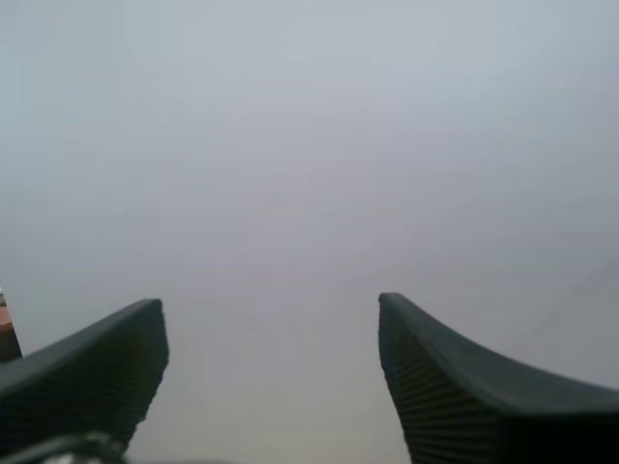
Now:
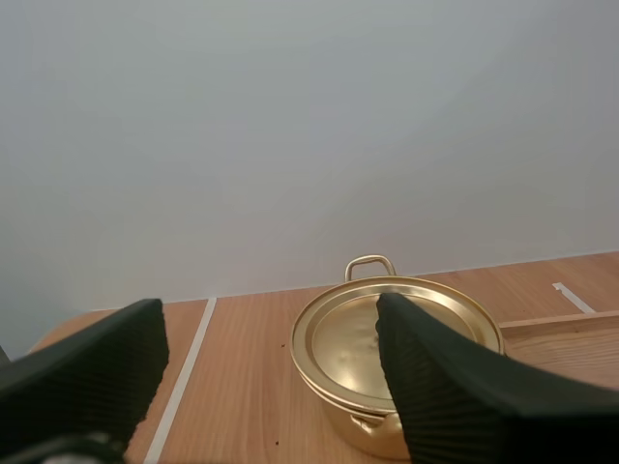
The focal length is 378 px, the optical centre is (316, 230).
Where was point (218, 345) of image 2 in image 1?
out of view
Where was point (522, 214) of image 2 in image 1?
out of view
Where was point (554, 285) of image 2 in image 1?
out of view
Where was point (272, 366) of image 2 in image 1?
out of view
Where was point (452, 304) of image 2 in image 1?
out of view
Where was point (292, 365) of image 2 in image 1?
out of view
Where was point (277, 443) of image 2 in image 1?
out of view
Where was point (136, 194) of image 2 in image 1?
[223, 387]
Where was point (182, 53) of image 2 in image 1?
[277, 274]
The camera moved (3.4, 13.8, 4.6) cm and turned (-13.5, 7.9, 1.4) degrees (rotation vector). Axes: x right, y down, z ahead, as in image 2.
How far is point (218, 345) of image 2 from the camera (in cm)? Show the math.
Same point in image 1: out of view, so can't triangulate
Depth ≈ 43.6 cm
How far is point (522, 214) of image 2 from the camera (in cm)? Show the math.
Same point in image 1: out of view, so can't triangulate
Depth ≈ 49.6 cm
